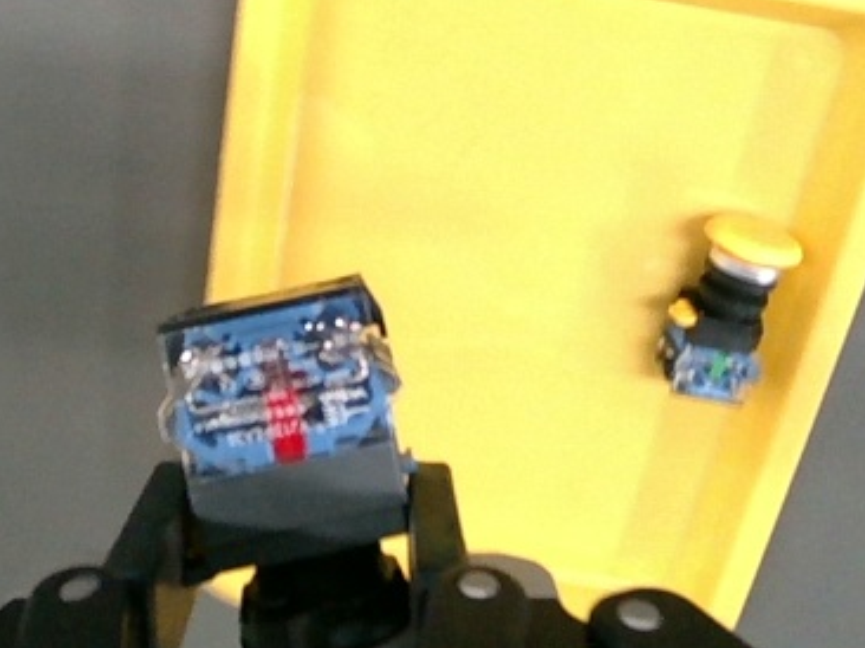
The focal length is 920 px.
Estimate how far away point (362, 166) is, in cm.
39.7
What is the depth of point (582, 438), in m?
0.43
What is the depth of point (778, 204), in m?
0.39
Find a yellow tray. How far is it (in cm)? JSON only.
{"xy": [495, 117], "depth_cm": 38.7}
